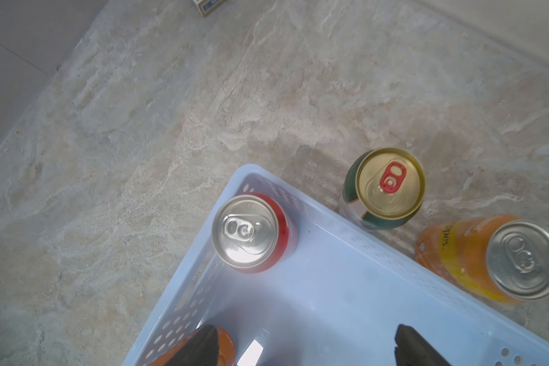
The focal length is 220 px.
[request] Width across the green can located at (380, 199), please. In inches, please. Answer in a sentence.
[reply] The physical width of the green can located at (380, 199) comes out to 2.4 inches.
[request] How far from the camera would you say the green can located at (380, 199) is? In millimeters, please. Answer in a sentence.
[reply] The distance between the lens and the green can located at (380, 199) is 175 millimeters.
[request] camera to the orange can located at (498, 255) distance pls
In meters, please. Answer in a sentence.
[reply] From the viewpoint of this photo, the orange can located at (498, 255) is 0.164 meters away.
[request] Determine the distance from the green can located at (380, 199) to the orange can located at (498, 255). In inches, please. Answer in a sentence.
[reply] Taking depth into account, the green can located at (380, 199) and the orange can located at (498, 255) are 3.7 inches apart.
